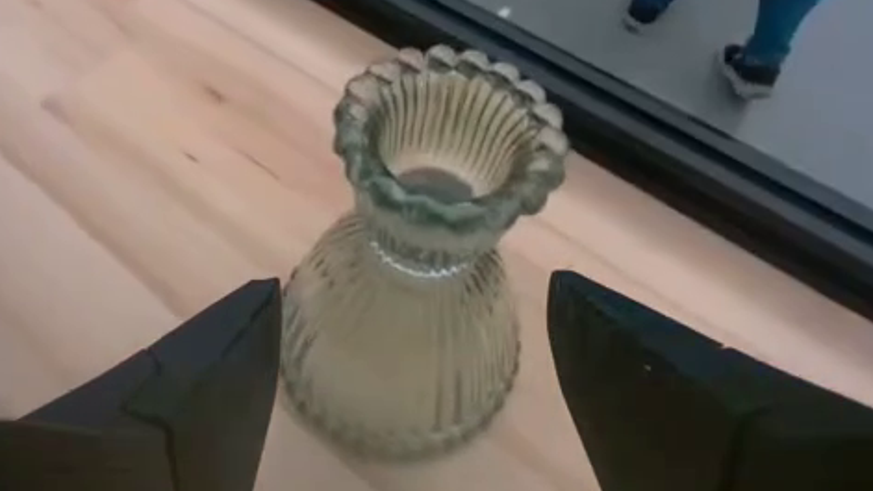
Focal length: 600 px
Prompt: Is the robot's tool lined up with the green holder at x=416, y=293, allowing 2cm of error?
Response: Yes

